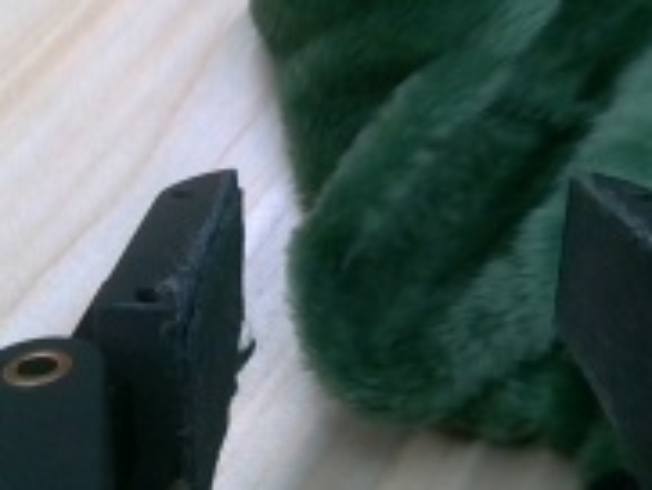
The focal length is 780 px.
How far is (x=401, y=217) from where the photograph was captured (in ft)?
0.45

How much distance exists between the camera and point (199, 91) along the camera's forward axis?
0.587 feet

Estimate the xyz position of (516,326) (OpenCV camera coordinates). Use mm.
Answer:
(30, 13, 126)

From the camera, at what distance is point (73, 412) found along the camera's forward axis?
64 mm

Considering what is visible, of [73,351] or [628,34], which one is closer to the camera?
[73,351]

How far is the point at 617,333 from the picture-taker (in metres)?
0.09

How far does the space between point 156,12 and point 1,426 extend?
14.6 cm

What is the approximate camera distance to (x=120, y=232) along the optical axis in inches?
6.48

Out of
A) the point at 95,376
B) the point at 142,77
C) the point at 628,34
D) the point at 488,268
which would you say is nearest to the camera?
the point at 95,376

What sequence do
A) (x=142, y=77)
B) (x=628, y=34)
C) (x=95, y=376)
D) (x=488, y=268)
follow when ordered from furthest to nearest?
(x=142, y=77) > (x=628, y=34) > (x=488, y=268) > (x=95, y=376)

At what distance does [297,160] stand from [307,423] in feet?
0.18

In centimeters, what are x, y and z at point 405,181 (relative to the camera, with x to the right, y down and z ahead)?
(1.4, -1.1, 13.4)

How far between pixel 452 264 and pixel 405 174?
0.062ft

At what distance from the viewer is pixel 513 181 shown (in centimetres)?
14.2

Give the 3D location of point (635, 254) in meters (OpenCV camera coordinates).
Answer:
(0.033, 0.001, 0.083)

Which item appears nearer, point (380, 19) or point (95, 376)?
point (95, 376)

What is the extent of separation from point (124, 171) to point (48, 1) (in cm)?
5.5

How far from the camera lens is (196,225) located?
0.293ft

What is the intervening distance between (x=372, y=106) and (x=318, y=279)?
3.9cm

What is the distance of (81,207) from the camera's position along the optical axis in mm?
167

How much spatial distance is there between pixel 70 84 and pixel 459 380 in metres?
0.11

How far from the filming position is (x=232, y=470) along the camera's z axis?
14.5 centimetres

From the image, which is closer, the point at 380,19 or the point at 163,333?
the point at 163,333
